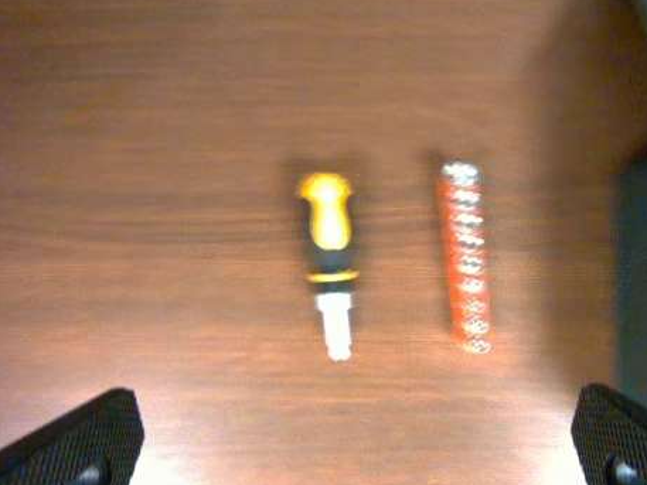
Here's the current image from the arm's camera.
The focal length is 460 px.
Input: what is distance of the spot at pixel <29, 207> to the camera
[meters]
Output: 0.332
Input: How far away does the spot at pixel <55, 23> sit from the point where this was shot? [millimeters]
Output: 331
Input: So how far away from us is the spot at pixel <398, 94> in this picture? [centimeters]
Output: 30.6
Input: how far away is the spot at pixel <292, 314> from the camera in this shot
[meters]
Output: 0.312
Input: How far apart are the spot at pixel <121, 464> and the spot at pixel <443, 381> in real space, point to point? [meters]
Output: 0.247
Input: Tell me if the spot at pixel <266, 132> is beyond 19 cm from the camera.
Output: yes
